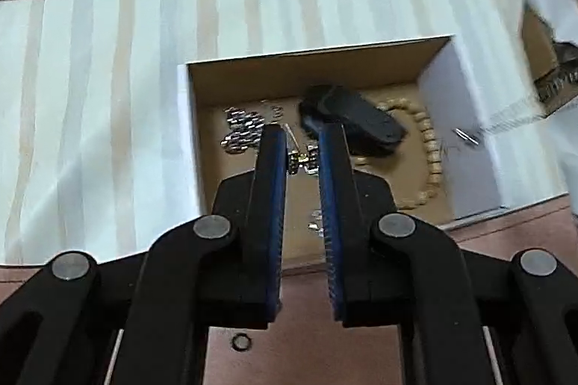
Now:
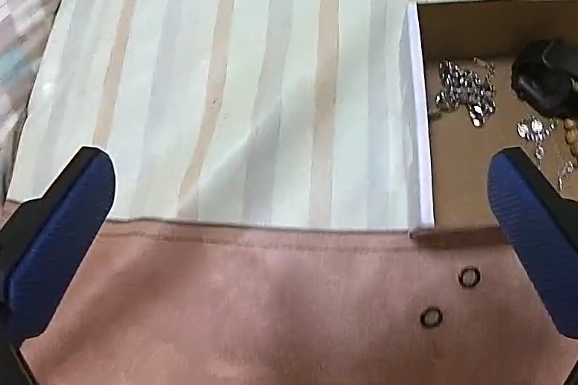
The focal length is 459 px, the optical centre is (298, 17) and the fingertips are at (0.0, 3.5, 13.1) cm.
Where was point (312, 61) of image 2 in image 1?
[106, 109]
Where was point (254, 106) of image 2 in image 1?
[59, 153]
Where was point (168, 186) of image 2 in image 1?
out of view
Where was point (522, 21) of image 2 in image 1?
[300, 69]
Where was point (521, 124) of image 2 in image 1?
[307, 163]
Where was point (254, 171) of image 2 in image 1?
[65, 214]
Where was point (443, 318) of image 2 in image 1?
[253, 342]
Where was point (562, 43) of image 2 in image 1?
[343, 89]
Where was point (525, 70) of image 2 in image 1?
[310, 112]
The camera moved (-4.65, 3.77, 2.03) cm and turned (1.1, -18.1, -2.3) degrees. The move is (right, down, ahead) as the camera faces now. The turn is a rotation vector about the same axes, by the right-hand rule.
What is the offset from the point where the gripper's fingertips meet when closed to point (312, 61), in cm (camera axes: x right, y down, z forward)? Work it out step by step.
Match in image 1: (106, 109)
Lens distortion: too large to triangulate
Depth ~ 30.3 cm
Right of the camera = (x - centre x) * depth / focal length = (312 - 298) * 30.3 / 459 = 0.9 cm
Down from the camera = (y - centre y) * depth / focal length = (61 - 17) * 30.3 / 459 = 2.9 cm
From the fingertips = (right, down, depth) - fingertips = (0.9, 2.9, 30.3) - (0.0, 3.5, 13.1) = (0.9, -0.6, 17.2) cm
Between the fingers? no
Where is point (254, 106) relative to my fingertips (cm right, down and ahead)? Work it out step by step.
Match in image 1: (59, 153)
Lens distortion: too large to triangulate
Depth ~ 28.7 cm
Right of the camera = (x - centre x) * depth / focal length = (254 - 298) * 28.7 / 459 = -2.8 cm
Down from the camera = (y - centre y) * depth / focal length = (106 - 17) * 28.7 / 459 = 5.6 cm
From the fingertips = (right, down, depth) - fingertips = (-2.8, 5.6, 28.7) - (0.0, 3.5, 13.1) = (-2.8, 2.1, 15.6) cm
Between the fingers? no
